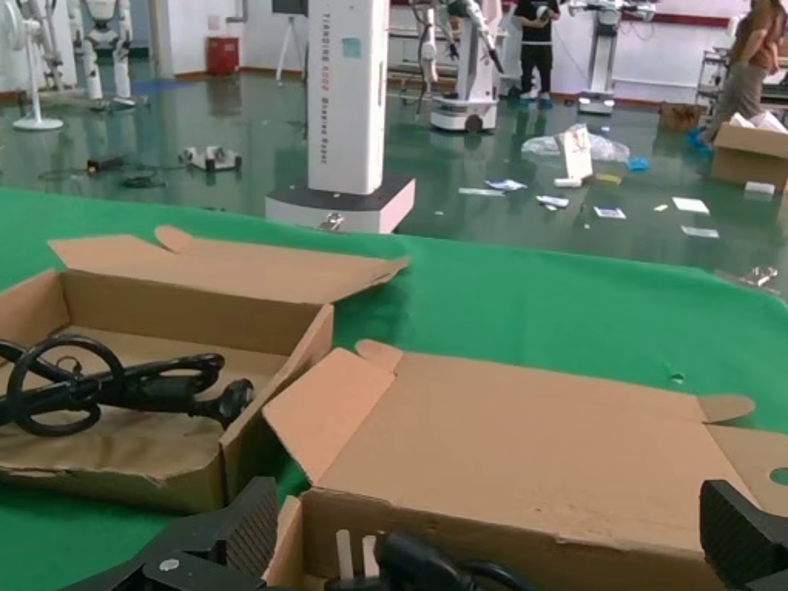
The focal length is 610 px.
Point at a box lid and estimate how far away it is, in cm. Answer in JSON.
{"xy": [273, 270], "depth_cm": 63.6}
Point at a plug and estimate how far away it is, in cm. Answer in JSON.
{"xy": [352, 585], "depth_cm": 26.6}
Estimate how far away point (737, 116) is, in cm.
471.4
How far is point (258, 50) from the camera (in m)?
6.893
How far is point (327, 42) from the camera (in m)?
2.456
